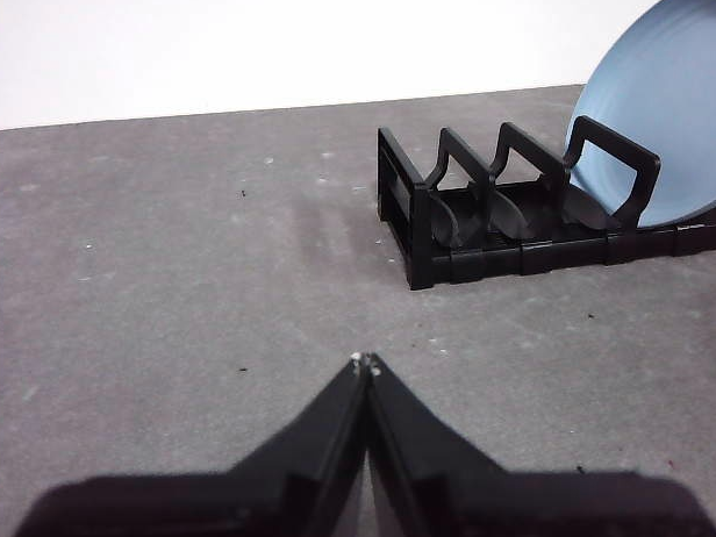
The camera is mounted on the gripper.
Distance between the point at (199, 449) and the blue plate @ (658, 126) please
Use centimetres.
Around 41.1 centimetres.
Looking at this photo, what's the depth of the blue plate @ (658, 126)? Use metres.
Around 0.422 metres.
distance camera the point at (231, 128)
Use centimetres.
Around 67.9 centimetres.
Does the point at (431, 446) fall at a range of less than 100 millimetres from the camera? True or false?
True.
